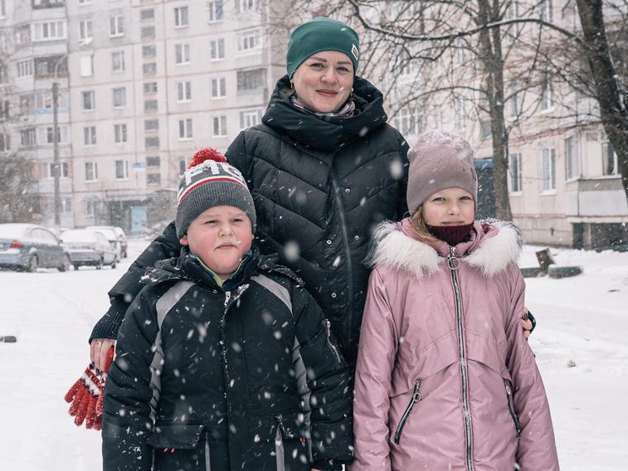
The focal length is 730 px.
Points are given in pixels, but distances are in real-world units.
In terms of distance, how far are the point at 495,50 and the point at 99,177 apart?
151ft

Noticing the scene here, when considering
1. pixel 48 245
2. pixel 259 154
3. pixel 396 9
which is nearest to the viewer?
pixel 259 154

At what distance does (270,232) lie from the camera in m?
2.90

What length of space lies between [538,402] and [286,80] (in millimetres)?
1648

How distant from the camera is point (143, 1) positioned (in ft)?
187

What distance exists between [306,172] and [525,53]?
2580 centimetres

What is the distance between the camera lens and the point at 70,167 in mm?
59153

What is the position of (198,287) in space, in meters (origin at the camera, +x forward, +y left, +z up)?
(2.59, 0.41, -0.18)

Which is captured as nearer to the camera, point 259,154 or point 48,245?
point 259,154

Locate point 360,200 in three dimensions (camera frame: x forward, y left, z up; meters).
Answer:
(2.84, -0.18, 0.14)

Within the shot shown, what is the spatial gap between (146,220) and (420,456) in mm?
55455

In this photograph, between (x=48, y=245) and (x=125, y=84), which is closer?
(x=48, y=245)

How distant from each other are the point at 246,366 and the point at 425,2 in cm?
1120

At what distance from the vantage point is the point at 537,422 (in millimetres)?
2578

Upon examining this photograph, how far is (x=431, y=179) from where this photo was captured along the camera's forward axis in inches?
106

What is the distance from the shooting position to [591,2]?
41.0 ft

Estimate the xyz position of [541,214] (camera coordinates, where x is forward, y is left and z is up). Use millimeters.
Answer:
(28149, -8896, 829)

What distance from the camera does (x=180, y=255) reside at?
267 centimetres

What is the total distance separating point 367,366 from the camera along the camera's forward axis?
2562mm

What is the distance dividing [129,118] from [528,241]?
38.3 m

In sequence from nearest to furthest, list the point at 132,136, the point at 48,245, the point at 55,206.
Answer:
the point at 48,245, the point at 55,206, the point at 132,136

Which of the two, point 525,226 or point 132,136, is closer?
point 525,226

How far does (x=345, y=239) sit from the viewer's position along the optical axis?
2.78 m
